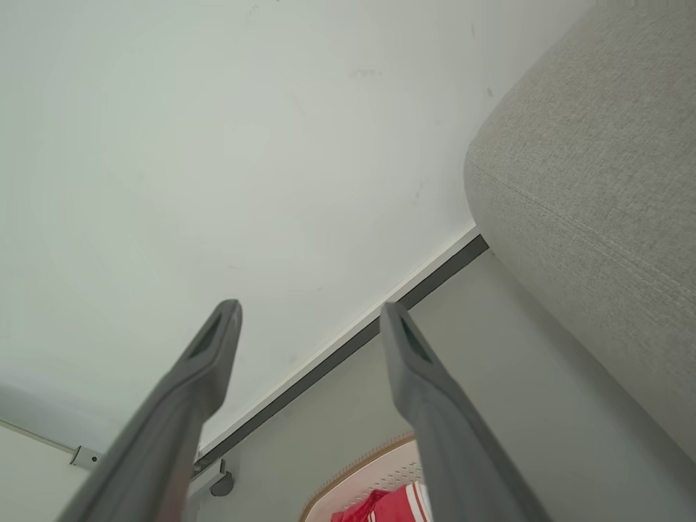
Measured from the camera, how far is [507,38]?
594 millimetres

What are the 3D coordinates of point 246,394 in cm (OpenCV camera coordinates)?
(-27.5, 36.1, 91.3)

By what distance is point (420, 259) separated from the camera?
2.548ft

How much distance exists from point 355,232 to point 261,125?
263 mm

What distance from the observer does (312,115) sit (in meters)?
0.608

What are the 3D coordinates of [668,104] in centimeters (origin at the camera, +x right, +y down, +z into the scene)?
(19.8, -9.7, 23.3)

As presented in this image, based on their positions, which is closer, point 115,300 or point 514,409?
point 514,409

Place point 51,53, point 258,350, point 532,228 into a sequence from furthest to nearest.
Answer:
point 258,350 > point 51,53 > point 532,228

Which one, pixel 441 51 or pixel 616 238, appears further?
pixel 441 51

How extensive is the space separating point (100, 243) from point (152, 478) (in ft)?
2.496

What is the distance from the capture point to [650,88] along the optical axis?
0.249 m

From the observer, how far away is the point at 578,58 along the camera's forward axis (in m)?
0.329

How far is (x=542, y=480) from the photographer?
1.485 ft

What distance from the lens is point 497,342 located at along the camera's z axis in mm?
629

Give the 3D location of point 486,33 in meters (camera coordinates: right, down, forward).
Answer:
(0.214, -0.354, 0.588)

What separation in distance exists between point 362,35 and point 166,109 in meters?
0.333

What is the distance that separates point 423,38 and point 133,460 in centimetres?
66.2

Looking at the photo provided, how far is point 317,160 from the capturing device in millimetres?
644

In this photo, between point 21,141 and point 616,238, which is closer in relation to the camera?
point 616,238

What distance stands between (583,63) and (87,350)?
3.340 ft

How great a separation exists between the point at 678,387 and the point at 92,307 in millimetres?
917

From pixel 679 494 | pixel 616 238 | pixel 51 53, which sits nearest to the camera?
pixel 616 238

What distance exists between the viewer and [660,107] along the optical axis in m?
0.236
